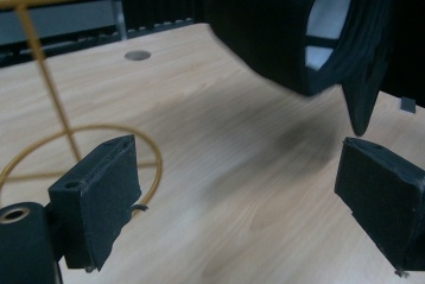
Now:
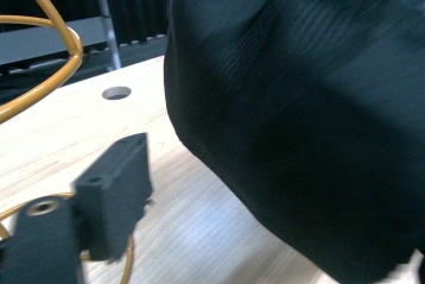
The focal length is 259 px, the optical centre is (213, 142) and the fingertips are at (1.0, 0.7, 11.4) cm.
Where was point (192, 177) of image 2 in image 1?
[208, 119]
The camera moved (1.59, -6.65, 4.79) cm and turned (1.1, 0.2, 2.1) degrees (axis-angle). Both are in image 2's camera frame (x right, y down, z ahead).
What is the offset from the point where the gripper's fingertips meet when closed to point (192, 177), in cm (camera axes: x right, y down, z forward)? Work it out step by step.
Same point in image 1: (208, 119)
Lens distortion: small
Without the rotation = (208, 119) rotated by (-1.1, -0.2, -2.1) degrees = (206, 124)
Disparity in y = 124 - 177 = -53 px
Pixels from centre = 124 - 142 = -18 px
Depth = (focal length · move down - pixels from centre · move ahead) / disparity = (259 · (-6.65) - (-18) · 4.79) / (-53) = (-1722.35 - (-86.22)) / (-53) = -1636.13 / (-53) = 30.9 cm
Right of the camera = (x - centre x) · depth / focal length = (192 - 213) · 30.9 / 259 = -2.5 cm
Down from the camera = (y - centre y) · depth / focal length = (177 - 142) · 30.9 / 259 = 4.2 cm
From the fingertips = (right, down, depth) - fingertips = (-2.5, 4.2, 30.9) - (1.0, 0.7, 11.4) = (-3.5, 3.5, 19.5) cm
Is that point where the fingertips would close? no
